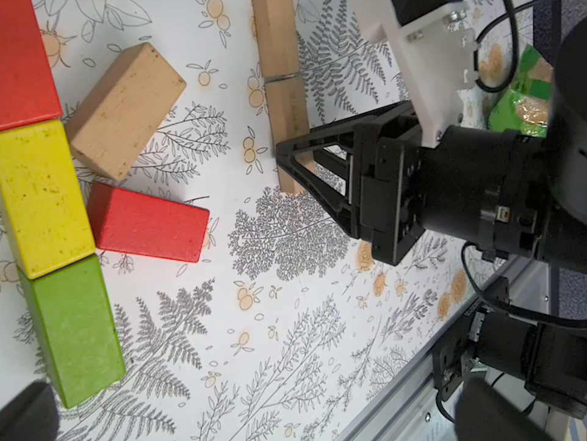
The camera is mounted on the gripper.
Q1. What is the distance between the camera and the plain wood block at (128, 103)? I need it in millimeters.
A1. Around 195 millimeters

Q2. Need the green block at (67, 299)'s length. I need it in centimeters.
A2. Around 6.0 centimeters

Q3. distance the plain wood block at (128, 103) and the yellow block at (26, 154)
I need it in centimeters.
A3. Around 4.9 centimeters

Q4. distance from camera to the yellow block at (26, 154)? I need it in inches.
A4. Around 6.6 inches

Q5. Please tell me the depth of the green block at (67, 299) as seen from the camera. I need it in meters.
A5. Around 0.182 meters

